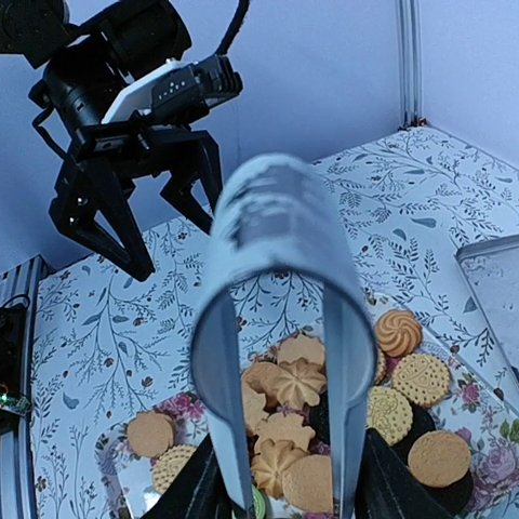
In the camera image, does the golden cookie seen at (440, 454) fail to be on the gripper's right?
no
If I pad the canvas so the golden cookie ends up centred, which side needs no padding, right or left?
left
